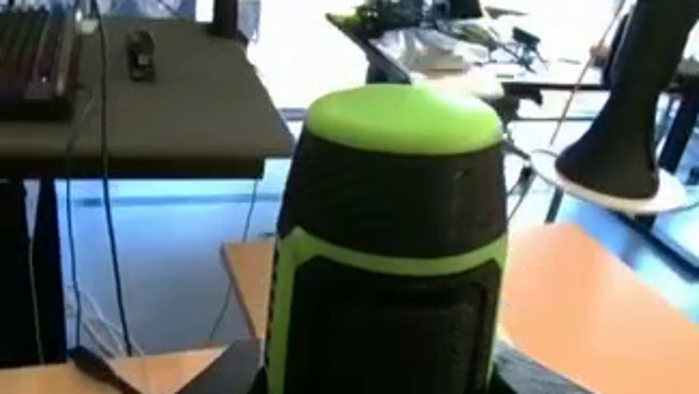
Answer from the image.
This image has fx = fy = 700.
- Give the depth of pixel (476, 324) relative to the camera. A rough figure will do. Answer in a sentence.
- Measured from the camera, pixel (476, 324) is 9 cm away.
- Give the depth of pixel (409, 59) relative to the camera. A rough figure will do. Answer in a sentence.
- Measured from the camera, pixel (409, 59) is 213 cm away.
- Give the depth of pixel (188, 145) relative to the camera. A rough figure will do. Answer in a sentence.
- Measured from the camera, pixel (188, 145) is 86 cm away.
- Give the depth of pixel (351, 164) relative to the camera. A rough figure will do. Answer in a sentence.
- Measured from the camera, pixel (351, 164) is 8 cm away.
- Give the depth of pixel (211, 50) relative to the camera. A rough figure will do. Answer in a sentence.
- Measured from the camera, pixel (211, 50) is 121 cm away.
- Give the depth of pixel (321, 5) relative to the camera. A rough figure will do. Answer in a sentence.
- Measured from the camera, pixel (321, 5) is 344 cm away.
